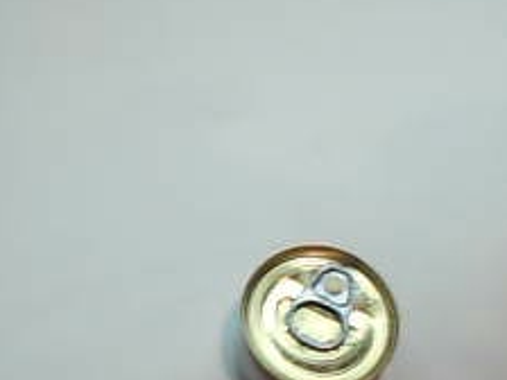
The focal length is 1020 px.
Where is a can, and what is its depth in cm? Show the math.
Position in the image: (315, 313)
Edges: (237, 311), (388, 361)
Span in the image = sqrt((388 - 237)^2 + (361 - 311)^2) = 159 px
Real span: about 5.0 cm
Depth = focal length * real span / span in the image = 1020 * 5.0 / 159 = 32.1 cm
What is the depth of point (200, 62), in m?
0.461
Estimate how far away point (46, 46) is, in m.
0.462
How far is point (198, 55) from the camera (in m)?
0.463
